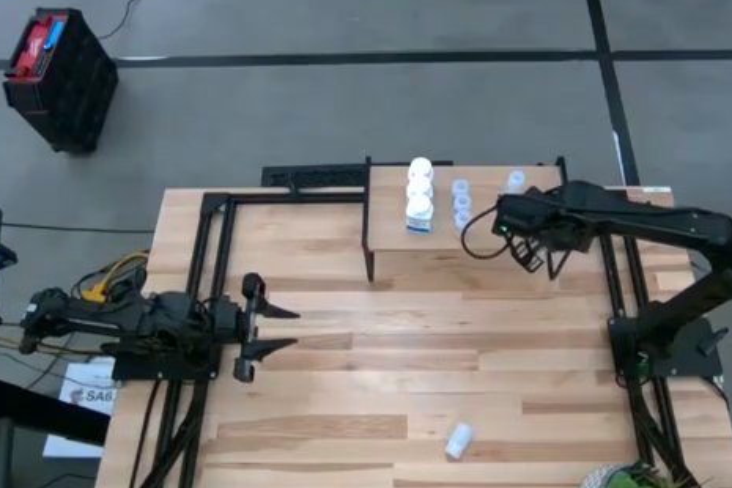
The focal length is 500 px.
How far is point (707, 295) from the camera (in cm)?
75.3
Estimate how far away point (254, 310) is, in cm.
87.5
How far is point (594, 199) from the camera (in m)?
0.701
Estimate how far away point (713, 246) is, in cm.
64.8
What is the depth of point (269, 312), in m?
0.871
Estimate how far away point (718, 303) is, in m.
0.760
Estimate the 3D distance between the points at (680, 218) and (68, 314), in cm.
97.7
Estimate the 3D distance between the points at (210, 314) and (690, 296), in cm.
79.1
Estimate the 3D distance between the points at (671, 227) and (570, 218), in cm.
12.8
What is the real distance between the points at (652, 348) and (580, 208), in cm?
37.6
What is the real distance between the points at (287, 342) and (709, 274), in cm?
68.0
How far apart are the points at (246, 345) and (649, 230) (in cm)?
64.4
